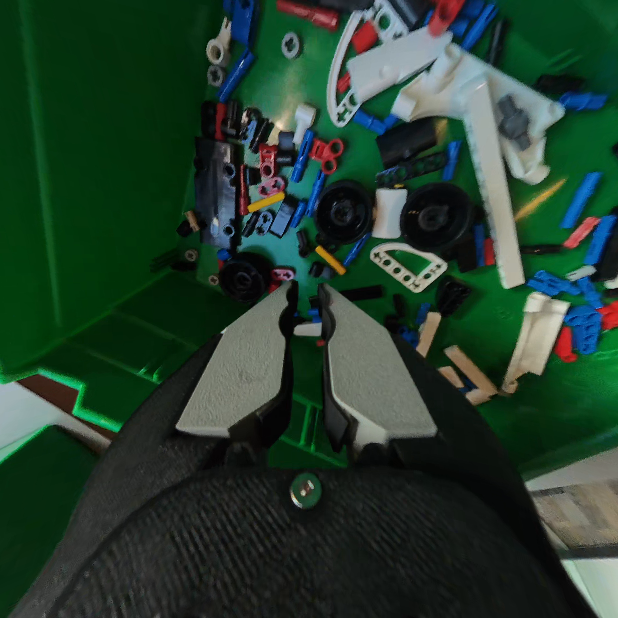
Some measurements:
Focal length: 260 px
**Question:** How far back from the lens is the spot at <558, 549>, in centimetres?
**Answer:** 171 cm

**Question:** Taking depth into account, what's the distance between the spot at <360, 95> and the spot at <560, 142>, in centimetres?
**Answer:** 9 cm

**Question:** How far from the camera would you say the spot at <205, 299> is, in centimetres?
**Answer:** 18 cm

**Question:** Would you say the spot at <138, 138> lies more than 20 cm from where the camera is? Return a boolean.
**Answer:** False

